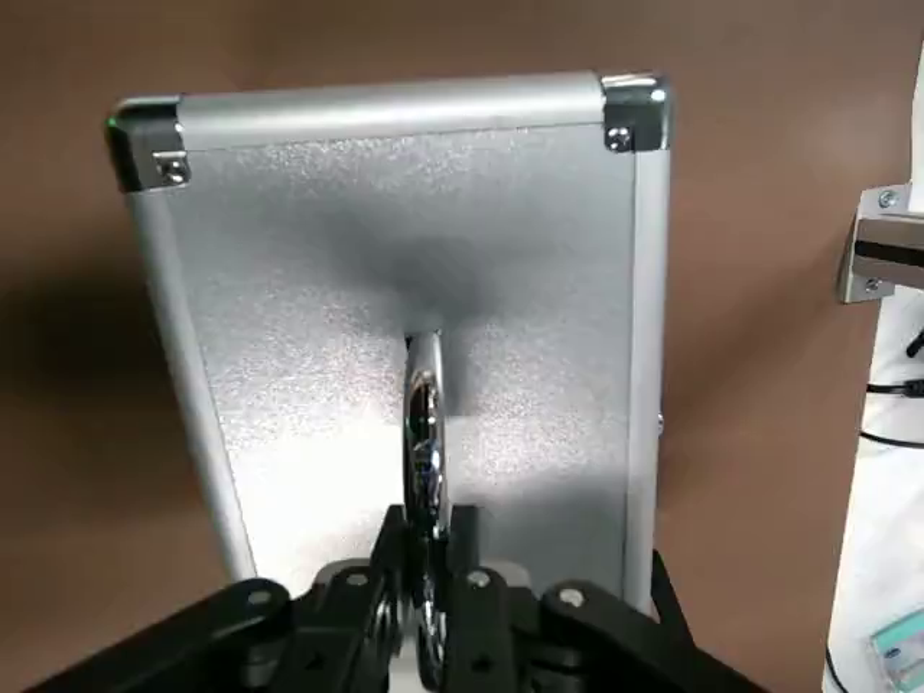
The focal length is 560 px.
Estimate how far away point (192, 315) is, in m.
0.160
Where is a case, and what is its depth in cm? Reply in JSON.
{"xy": [319, 224], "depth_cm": 15.2}
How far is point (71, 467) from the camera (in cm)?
32.3
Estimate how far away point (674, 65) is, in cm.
31.9
